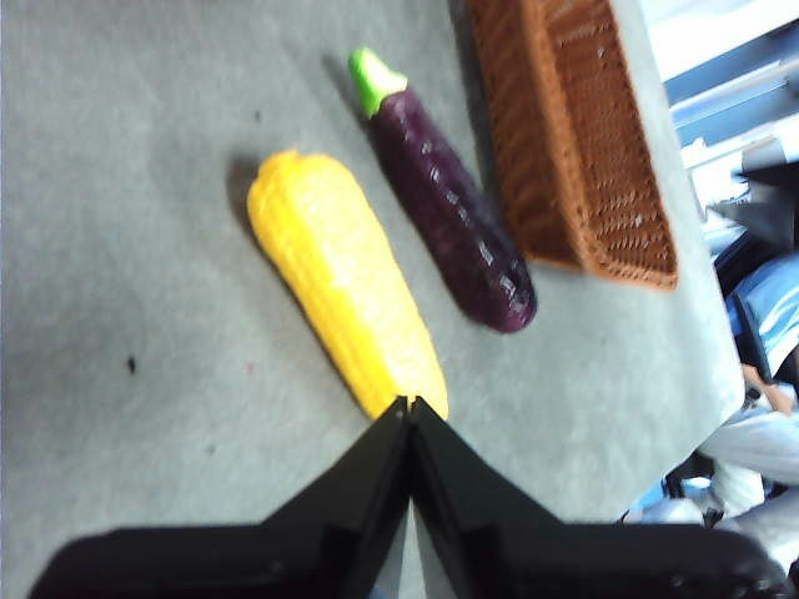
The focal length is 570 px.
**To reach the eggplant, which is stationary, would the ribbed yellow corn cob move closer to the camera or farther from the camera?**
Farther

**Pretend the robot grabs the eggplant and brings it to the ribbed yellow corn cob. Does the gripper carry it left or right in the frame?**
Left

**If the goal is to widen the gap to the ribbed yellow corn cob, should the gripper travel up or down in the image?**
Down

